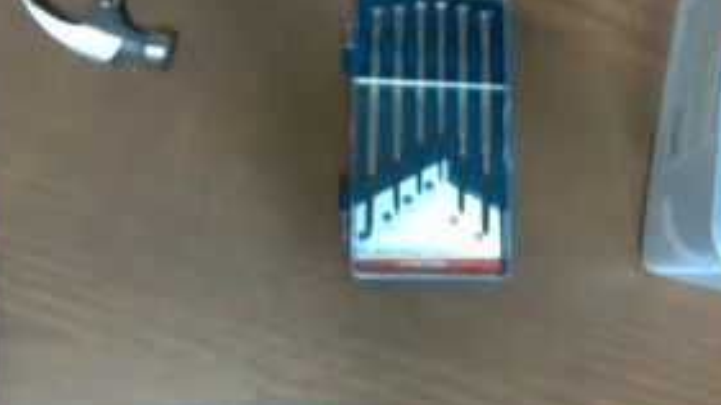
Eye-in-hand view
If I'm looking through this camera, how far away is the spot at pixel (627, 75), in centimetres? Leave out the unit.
38.7
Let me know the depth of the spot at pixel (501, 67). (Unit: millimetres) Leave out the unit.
368
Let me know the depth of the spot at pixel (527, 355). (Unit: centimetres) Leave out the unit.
36.0
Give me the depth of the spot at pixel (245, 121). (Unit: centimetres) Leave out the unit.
36.7
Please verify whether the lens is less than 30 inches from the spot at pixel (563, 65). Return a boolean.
true
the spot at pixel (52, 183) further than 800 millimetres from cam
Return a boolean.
false
